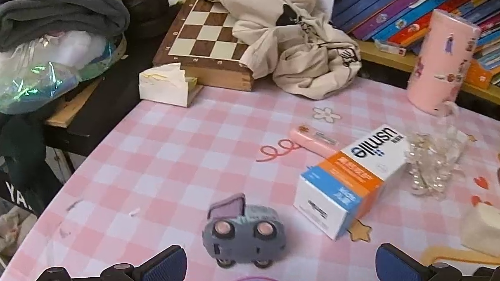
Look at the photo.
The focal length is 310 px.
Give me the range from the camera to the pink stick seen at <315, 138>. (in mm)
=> Close to 335mm.
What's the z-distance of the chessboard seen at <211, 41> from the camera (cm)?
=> The chessboard seen at <211, 41> sits about 40.2cm away.
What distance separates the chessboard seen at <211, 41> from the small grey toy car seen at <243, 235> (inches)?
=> Approximately 12.2in.
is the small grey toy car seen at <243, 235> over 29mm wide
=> yes
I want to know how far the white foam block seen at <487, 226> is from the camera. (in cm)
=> The depth is 24.3cm.
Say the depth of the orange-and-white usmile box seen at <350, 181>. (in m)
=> 0.260m from the camera.
